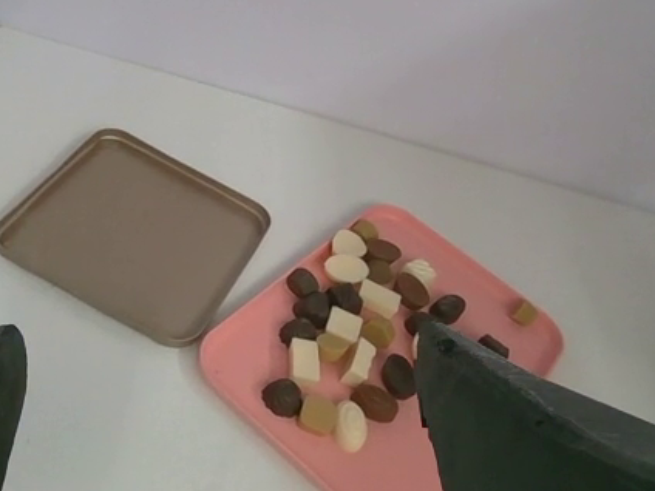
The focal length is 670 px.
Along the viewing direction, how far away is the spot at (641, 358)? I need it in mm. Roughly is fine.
681 mm
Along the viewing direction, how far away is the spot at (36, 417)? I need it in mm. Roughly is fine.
411 mm
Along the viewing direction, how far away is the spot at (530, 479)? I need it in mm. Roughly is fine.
98 mm
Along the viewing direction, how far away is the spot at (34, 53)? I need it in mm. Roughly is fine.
665 mm
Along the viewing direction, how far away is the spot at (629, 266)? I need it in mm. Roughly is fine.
783 mm
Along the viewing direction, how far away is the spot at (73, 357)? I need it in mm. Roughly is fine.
451 mm
